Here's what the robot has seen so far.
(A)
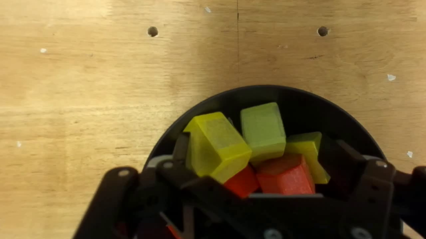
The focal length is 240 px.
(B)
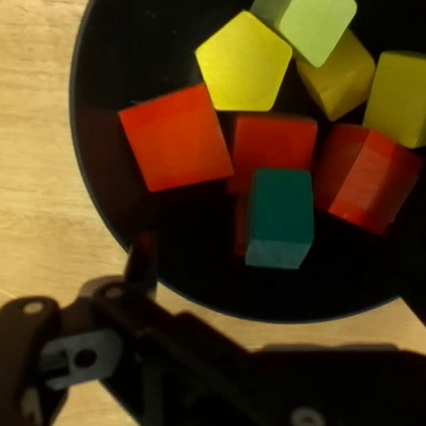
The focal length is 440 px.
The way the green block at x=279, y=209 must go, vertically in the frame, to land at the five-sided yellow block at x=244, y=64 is up.
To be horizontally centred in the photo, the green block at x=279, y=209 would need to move left.
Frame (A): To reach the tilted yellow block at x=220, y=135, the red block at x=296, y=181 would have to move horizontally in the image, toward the left.
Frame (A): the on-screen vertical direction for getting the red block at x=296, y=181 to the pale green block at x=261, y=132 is up
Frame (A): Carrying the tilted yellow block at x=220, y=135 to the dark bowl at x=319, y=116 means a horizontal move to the right in the frame.
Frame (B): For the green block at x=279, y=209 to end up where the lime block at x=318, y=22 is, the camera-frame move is 15 mm to the right, 74 mm up and 4 mm back.
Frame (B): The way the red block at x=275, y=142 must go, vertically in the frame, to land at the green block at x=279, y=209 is down.
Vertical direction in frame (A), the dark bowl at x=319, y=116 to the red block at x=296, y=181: down.
